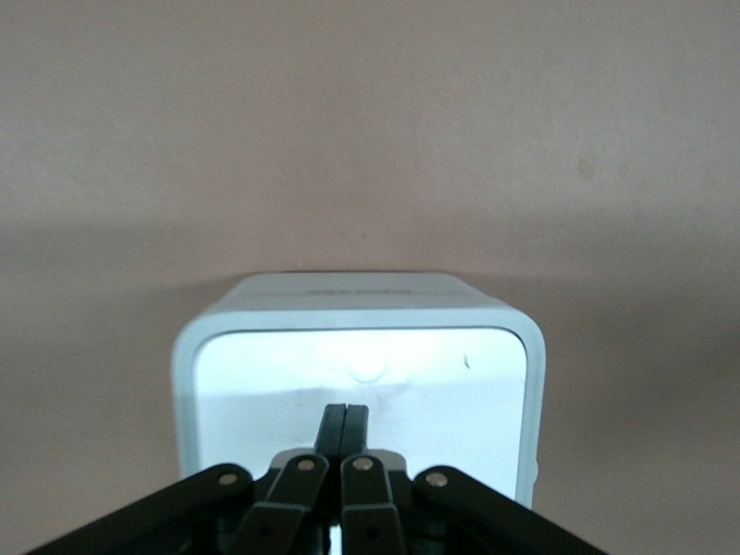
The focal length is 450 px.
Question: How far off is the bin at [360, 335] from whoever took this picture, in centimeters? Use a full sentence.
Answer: From the lens, the bin at [360, 335] is about 17.0 centimeters away.

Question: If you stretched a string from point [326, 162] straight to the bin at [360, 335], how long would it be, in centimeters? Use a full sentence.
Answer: The distance of point [326, 162] from the bin at [360, 335] is about 14.0 centimeters.

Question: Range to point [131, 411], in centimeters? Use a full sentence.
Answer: The depth of point [131, 411] is 29.1 centimeters.

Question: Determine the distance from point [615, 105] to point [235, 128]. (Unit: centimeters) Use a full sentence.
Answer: The vector from point [615, 105] to point [235, 128] has a length of 23.7 centimeters.

